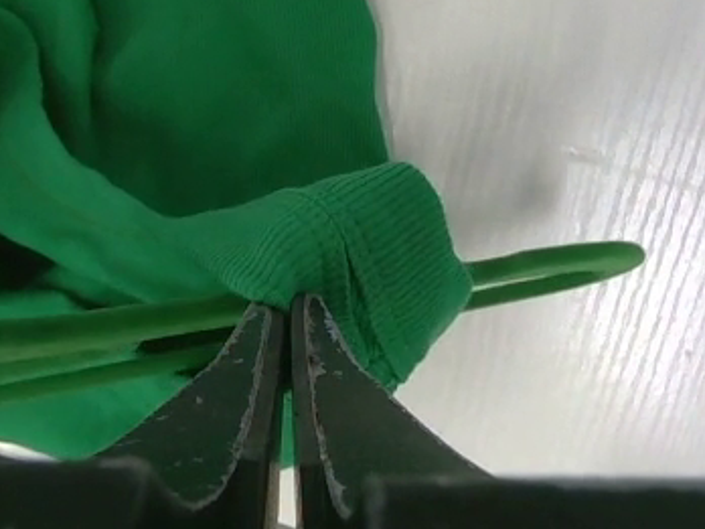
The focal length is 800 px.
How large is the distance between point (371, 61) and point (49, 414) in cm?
17.9

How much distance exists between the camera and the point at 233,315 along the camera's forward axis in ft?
0.54

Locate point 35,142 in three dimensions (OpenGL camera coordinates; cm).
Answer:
(-11.0, 4.2, -26.8)

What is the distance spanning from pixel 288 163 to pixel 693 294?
149mm

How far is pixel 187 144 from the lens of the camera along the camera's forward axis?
0.28m

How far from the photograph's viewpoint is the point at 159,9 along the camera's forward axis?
0.916ft

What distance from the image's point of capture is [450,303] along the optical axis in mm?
186

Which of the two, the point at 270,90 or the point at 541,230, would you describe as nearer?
the point at 270,90

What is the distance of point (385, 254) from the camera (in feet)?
0.55

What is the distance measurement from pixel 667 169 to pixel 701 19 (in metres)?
0.05

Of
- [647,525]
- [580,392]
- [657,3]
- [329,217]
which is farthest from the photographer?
[580,392]

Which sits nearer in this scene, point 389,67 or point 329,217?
point 329,217

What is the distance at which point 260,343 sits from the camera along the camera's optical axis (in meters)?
0.11

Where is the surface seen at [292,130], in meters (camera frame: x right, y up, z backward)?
(-0.021, 0.046, -0.270)

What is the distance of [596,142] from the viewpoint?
0.917 feet

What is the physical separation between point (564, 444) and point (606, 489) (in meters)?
0.28

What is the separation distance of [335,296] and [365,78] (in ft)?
0.46

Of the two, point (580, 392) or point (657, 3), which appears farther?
point (580, 392)

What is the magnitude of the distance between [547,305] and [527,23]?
10.1 cm

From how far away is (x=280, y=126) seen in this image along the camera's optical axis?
271mm

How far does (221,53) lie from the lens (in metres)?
0.27

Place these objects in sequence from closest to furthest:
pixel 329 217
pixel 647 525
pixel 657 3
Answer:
pixel 647 525 < pixel 329 217 < pixel 657 3

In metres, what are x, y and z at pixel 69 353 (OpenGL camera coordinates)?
(-0.054, -0.017, -0.149)
